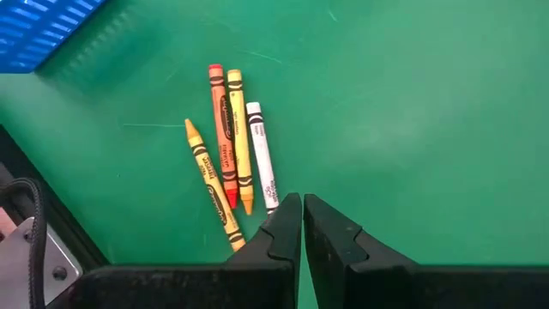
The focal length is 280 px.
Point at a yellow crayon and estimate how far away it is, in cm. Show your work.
Position in the image: (233, 74)
Edge pixels: (234, 69), (248, 214)
Size in the image = √((248 - 234)² + (214 - 69)²) = 146 px
Actual size ≈ 9.4 cm
Depth = focal length × actual size / size in the image = 280 × 9.4 / 146 = 18.0 cm
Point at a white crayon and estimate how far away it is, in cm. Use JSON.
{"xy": [252, 106], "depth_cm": 17.7}
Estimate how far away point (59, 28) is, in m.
0.176
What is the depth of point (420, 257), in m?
0.180
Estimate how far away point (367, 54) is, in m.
0.175
